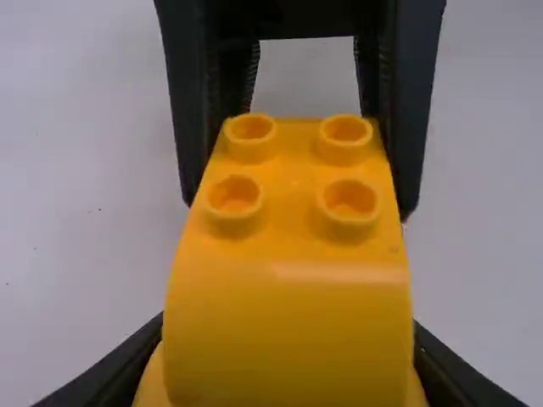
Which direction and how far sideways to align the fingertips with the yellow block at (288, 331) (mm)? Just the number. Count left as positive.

-1

